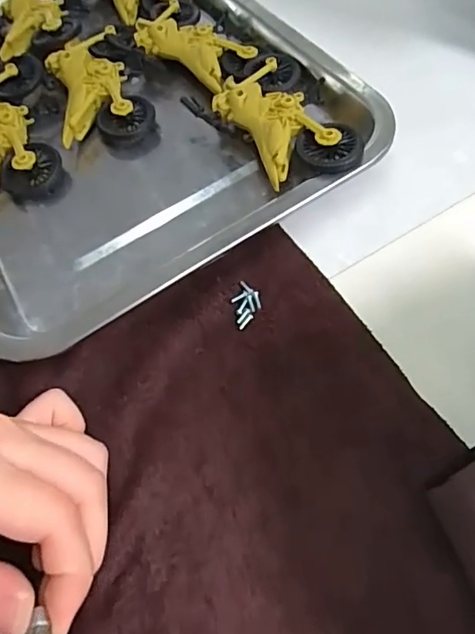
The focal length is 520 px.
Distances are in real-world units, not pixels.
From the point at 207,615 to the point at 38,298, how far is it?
17.1 centimetres

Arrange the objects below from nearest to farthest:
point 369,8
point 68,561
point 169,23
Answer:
point 68,561 < point 169,23 < point 369,8

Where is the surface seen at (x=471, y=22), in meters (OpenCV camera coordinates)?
(0.174, -0.218, 0.353)

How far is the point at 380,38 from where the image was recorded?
1.215 feet

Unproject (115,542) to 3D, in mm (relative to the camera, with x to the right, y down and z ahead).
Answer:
(-50, 91, 234)

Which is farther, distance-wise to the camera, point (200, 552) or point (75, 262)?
point (75, 262)

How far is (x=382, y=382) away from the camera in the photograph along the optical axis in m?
0.252

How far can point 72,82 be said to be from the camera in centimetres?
33.4

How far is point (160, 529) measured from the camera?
23.9 cm

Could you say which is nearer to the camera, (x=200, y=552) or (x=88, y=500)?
(x=88, y=500)

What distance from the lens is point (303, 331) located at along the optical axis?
26.6 cm

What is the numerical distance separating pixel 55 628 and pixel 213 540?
68 millimetres

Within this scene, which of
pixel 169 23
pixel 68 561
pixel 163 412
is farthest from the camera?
pixel 169 23

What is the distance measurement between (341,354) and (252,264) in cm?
6.8

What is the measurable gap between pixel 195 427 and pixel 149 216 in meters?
0.123

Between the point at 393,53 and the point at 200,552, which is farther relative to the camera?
the point at 393,53

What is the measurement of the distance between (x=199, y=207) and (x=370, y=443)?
0.521 feet

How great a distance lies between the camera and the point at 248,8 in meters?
0.359

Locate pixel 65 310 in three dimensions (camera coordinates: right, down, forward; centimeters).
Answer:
(-9.1, -0.5, 28.1)

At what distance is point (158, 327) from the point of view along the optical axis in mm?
277

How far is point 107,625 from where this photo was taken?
0.224 meters

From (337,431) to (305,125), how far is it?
168mm

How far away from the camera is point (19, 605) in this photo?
0.629 ft
